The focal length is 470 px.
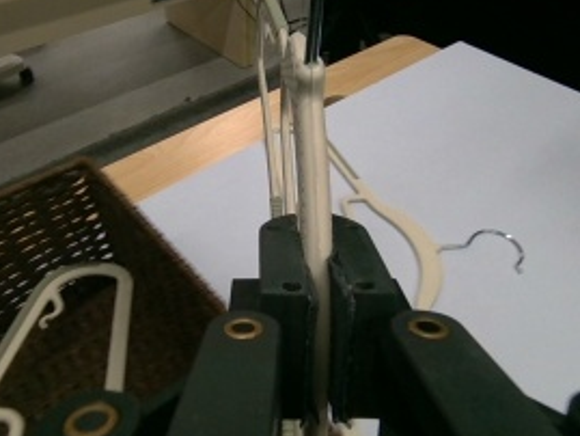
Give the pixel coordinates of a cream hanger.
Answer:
[311, 130]

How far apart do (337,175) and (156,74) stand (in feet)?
5.034

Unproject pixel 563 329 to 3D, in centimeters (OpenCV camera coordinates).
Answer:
(22.0, 9.0, 38.7)

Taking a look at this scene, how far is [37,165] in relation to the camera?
1416 mm

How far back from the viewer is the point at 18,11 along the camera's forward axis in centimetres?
122.9

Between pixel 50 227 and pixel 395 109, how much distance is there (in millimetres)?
433

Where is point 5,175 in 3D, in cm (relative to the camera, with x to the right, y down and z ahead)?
(-87.2, -12.9, 137.8)

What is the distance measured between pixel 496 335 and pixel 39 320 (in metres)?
0.359

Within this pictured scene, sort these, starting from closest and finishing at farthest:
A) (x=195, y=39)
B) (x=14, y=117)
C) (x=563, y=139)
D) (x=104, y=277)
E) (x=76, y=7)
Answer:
(x=104, y=277) < (x=563, y=139) < (x=76, y=7) < (x=14, y=117) < (x=195, y=39)

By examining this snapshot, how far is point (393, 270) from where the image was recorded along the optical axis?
41.9 cm

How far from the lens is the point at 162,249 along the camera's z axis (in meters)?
0.268

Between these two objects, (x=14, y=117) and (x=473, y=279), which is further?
(x=14, y=117)

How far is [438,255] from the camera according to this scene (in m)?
0.435

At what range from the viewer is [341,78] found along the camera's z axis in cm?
68.1

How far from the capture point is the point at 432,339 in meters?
0.070

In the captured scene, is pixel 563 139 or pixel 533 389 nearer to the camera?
pixel 533 389

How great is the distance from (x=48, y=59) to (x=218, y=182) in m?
1.770

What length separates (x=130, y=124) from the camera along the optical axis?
1586mm
